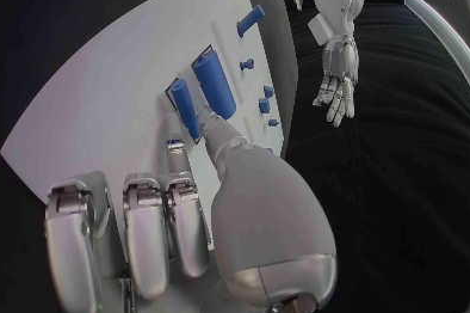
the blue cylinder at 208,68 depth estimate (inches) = 5.7
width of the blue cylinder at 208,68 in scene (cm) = 2.7
